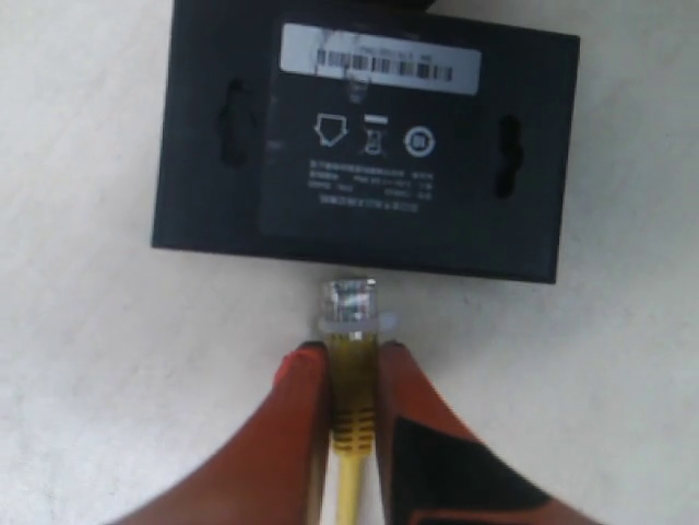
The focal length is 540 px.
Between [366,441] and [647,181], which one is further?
[647,181]

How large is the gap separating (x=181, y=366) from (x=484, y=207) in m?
0.076

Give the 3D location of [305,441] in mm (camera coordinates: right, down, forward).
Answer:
(-6, 30, 79)

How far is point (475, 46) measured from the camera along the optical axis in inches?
4.13

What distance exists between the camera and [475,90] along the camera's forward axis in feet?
0.345

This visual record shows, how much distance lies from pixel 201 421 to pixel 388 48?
3.57 inches

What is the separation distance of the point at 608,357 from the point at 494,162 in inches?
2.61

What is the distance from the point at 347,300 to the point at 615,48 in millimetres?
94

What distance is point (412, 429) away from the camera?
0.082 metres

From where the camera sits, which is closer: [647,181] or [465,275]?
[465,275]

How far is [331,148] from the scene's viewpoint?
10.2 centimetres

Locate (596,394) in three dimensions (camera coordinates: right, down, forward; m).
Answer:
(0.063, 0.039, 0.137)

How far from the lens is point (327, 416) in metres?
0.106

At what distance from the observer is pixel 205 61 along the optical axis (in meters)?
0.099

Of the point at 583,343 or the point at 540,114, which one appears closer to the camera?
the point at 540,114

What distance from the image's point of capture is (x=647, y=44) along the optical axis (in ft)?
0.452

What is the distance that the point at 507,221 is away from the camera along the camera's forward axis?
10.7 cm

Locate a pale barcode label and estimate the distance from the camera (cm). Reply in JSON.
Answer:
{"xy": [380, 60], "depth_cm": 10.2}
